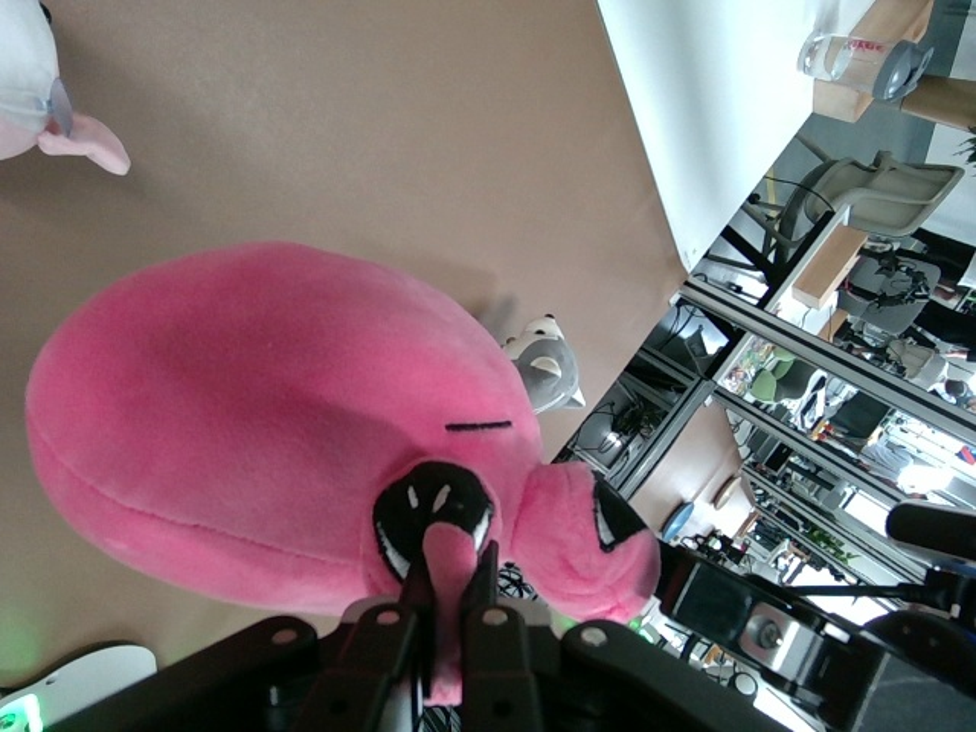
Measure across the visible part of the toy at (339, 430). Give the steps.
Actual size: about 15.1 cm
Edge pixels: (26, 424), (538, 434)
Size in pixels = sqrt((538 - 26)^2 + (434 - 424)^2) = 512 px
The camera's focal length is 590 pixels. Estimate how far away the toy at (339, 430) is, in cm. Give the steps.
Depth = focal length * actual size / size in pixels = 590 * 15.1 / 512 = 17.4 cm
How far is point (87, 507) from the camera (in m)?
0.15
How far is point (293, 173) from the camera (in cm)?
51.9
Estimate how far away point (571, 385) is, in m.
0.76
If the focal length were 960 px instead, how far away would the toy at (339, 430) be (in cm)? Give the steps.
Depth = focal length * actual size / size in pixels = 960 * 15.1 / 512 = 28.3 cm
